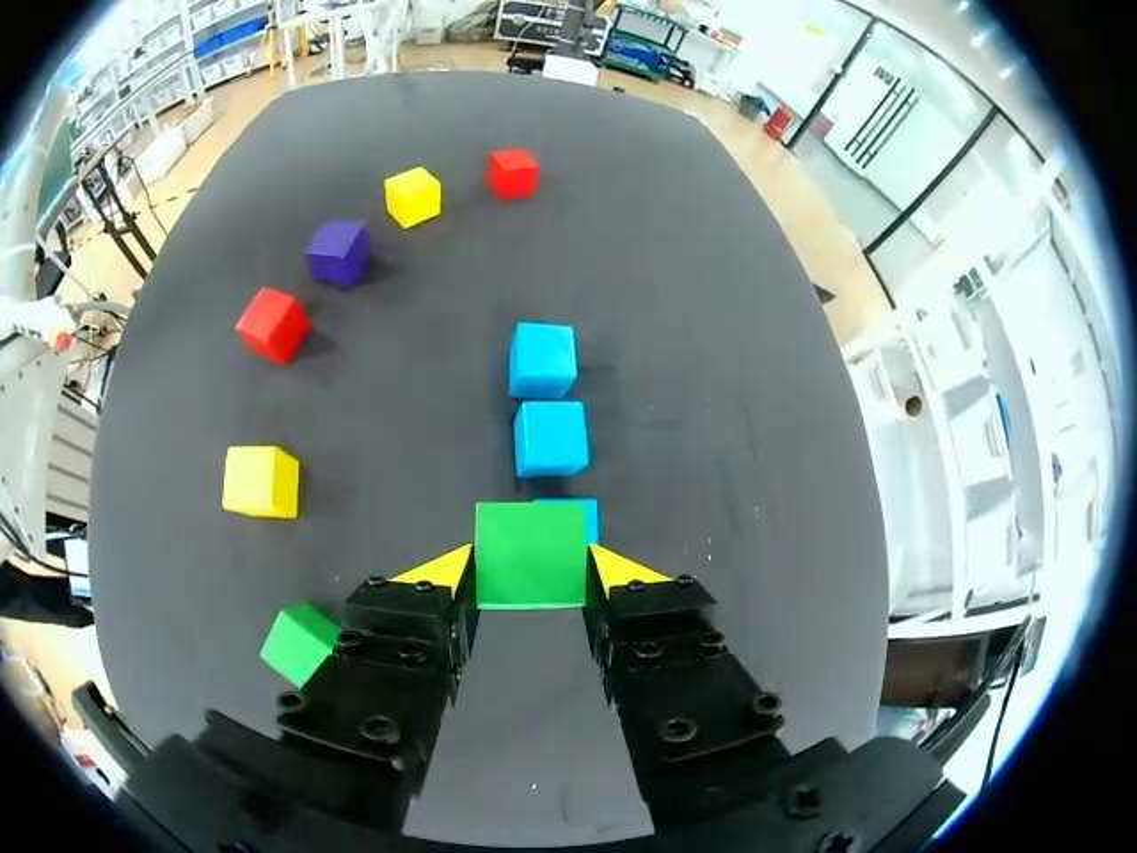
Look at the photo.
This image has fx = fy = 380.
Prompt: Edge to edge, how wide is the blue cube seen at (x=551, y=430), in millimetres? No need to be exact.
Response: 33 mm

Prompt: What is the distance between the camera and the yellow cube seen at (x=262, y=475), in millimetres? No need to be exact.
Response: 134 mm

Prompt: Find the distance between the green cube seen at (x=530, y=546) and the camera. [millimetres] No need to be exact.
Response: 94 mm

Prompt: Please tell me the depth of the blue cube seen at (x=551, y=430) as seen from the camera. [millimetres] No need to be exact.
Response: 172 mm

